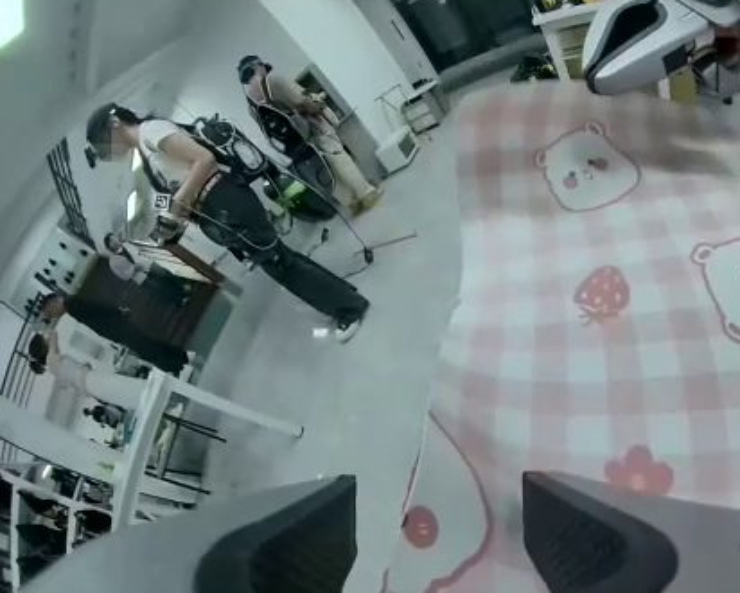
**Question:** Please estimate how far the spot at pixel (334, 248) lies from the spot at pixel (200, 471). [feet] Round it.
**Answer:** 7 feet

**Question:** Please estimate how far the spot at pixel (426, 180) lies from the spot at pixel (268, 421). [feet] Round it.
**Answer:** 7 feet

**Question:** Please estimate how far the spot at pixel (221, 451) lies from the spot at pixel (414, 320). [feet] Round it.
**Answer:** 6 feet

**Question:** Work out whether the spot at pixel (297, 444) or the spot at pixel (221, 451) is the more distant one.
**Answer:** the spot at pixel (221, 451)

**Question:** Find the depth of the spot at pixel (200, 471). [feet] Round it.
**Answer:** 6 feet

